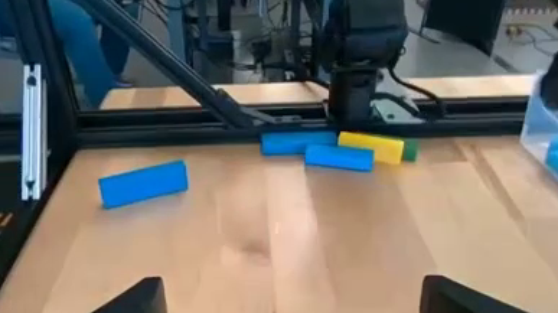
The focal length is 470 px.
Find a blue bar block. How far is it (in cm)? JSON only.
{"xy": [281, 143], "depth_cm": 55.4}
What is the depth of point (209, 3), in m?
2.92
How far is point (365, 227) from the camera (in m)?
0.45
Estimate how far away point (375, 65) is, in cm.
53.4
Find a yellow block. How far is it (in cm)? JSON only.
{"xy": [387, 147], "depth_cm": 53.3}
